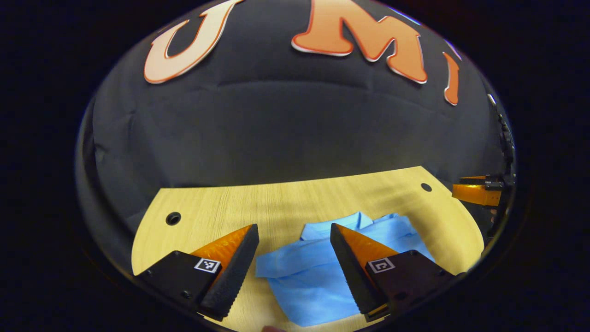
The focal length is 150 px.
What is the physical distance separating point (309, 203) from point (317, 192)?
51 mm

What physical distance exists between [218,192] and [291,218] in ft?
0.759

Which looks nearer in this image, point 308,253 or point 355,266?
point 355,266

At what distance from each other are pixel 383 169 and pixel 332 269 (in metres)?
0.415

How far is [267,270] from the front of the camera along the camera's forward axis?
0.679ft

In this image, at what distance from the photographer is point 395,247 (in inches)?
8.51

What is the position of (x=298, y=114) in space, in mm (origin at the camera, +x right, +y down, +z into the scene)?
(9, -123, 283)

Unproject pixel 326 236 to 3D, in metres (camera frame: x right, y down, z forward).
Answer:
(0.069, 0.168, 0.280)

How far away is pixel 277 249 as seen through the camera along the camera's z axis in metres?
0.252

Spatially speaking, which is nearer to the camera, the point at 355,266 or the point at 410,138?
the point at 355,266

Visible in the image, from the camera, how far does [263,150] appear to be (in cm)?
32.8

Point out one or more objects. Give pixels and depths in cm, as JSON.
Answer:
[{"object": "folded light-blue polo shirt", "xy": [318, 272], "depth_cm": 19.9}, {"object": "pale wooden table", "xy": [276, 207], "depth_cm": 35.5}]

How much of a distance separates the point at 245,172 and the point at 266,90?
0.754ft

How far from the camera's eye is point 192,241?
9.26 inches

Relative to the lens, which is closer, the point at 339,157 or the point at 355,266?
the point at 355,266

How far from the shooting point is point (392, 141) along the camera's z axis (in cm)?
36.6

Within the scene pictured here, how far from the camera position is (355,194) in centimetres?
39.1

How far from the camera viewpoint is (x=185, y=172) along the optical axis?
333 millimetres
